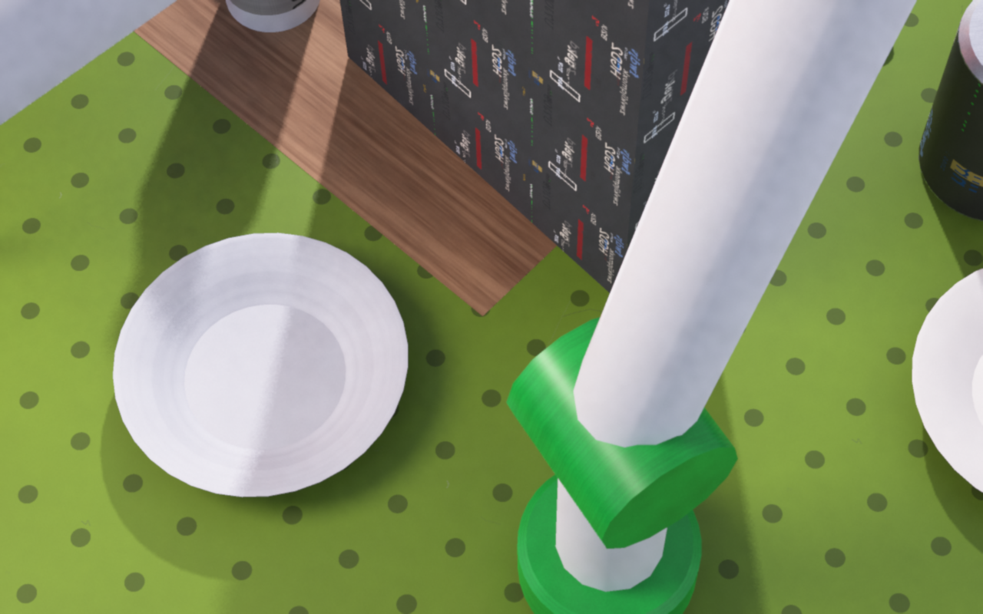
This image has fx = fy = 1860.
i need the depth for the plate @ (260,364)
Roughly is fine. 91 centimeters.
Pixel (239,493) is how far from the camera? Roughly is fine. 86 centimeters.
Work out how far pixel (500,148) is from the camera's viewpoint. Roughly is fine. 91 centimeters.
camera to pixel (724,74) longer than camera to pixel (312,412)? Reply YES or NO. NO.
